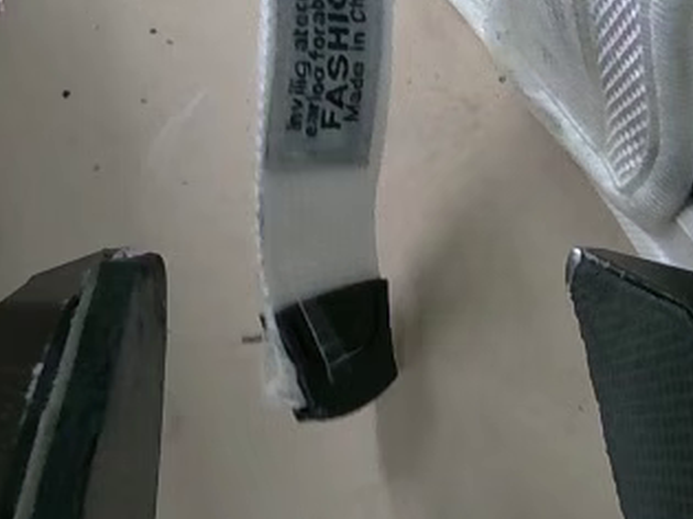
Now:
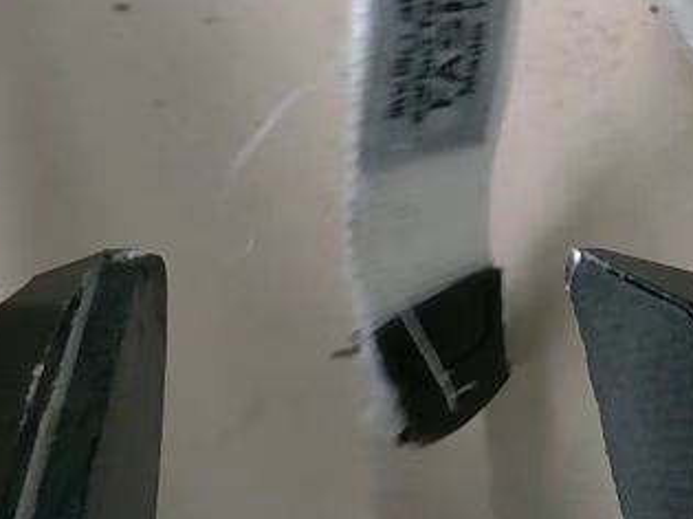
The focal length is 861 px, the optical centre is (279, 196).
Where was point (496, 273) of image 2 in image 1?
[383, 284]
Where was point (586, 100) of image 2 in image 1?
[454, 153]
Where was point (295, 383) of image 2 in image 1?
[211, 396]
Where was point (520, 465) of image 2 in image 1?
[408, 449]
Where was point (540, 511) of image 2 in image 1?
[427, 488]
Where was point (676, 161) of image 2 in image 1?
[526, 195]
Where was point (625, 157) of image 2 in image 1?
[487, 194]
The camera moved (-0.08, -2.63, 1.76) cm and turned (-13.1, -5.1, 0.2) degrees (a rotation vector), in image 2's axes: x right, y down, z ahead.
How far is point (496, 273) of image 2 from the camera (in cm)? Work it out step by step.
Match in image 1: (383, 284)
Lens distortion: small
Without the rotation = (383, 284) rotated by (13.1, 5.1, -0.2) degrees = (463, 85)
Parallax in y = 85 - 273 = -188 px
Pixels from centre = 85 - 196 = -111 px
Depth = (focal length * move down - pixels from centre * move ahead) / parallax = (861 * (-2.63) - (-111) * 1.76) / (-188) = (-2264.43 - (-195.36)) / (-188) = -2069.07 / (-188) = 11.0 cm
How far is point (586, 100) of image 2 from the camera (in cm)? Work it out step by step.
Match in image 1: (454, 153)
Lens distortion: small
Without the rotation = (454, 153) rotated by (13.1, 5.1, -0.2) degrees = (544, -55)
Parallax in y = -55 - 100 = -155 px
Pixels from centre = -55 - 196 = -251 px
Depth = (focal length * move down - pixels from centre * move ahead) / parallax = (861 * (-2.63) - (-251) * 1.76) / (-155) = (-2264.43 - (-441.76)) / (-155) = -1822.67 / (-155) = 11.8 cm
